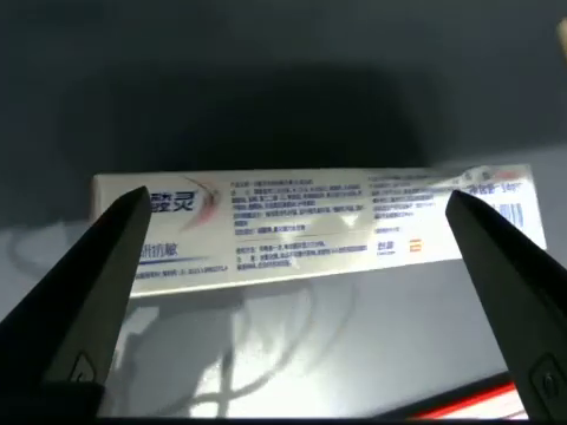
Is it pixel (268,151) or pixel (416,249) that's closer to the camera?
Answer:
Pixel (416,249).
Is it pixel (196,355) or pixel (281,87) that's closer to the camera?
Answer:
Pixel (196,355).
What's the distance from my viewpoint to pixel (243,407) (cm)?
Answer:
Around 18.8 centimetres.
